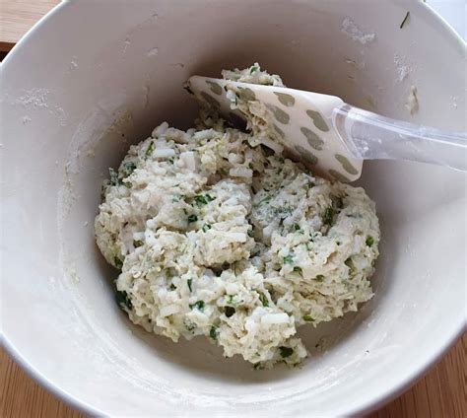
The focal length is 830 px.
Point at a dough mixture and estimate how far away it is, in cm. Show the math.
Position in the image: (233, 239)
Endpoints: (103, 188), (369, 292)
Size in pixels = √((369 − 103)² + (292 − 188)²) = 286 px
True size ≈ 16.2 cm
Depth = focal length × true size / size in pixels = 830 × 16.2 / 286 = 47.0 cm
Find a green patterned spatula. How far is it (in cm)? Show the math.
Position in the image: (327, 127)
Endpoints: (187, 86), (465, 163)
Size in pixels = √((465 − 187)² + (163 − 86)²) = 288 px
True size ≈ 16.1 cm
Depth = focal length × true size / size in pixels = 830 × 16.1 / 288 = 46.4 cm
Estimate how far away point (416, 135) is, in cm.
43.2
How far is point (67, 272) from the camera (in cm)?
46.5
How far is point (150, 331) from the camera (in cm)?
48.5
